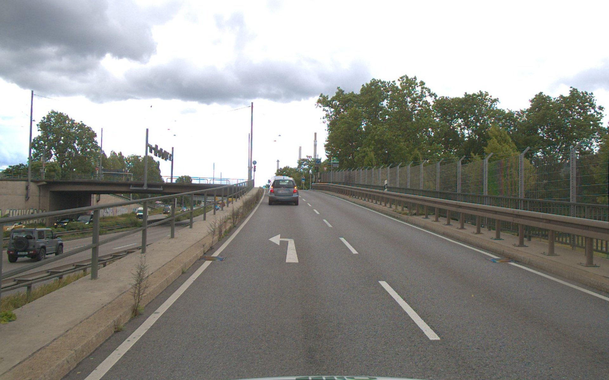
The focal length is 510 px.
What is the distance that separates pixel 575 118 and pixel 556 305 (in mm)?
82250

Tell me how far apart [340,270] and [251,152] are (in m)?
66.2

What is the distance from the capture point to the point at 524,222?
1160 cm

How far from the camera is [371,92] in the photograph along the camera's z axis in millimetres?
65775

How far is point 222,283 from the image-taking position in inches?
315

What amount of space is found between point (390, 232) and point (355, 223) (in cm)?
323

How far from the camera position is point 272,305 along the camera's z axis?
655cm

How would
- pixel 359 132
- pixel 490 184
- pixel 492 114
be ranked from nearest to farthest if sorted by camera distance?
1. pixel 490 184
2. pixel 359 132
3. pixel 492 114

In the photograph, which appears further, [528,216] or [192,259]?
[528,216]

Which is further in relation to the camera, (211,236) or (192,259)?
(211,236)

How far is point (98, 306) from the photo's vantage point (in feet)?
19.3

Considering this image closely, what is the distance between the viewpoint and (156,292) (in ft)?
22.2

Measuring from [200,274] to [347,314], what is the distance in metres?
3.42

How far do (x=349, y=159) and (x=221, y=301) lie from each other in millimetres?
54466

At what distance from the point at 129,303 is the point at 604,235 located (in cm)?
757

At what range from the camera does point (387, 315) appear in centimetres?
615

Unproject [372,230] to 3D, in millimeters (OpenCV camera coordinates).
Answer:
(2042, 1336, 16561)

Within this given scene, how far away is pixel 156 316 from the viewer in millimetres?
5985

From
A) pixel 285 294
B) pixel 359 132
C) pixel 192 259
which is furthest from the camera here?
pixel 359 132

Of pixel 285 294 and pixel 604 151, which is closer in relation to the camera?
pixel 285 294

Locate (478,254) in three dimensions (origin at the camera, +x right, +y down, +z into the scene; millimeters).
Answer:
(3819, 1445, 11561)

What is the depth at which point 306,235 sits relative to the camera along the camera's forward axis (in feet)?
48.4

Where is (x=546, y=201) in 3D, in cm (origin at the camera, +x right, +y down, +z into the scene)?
(557, 33, 1206)
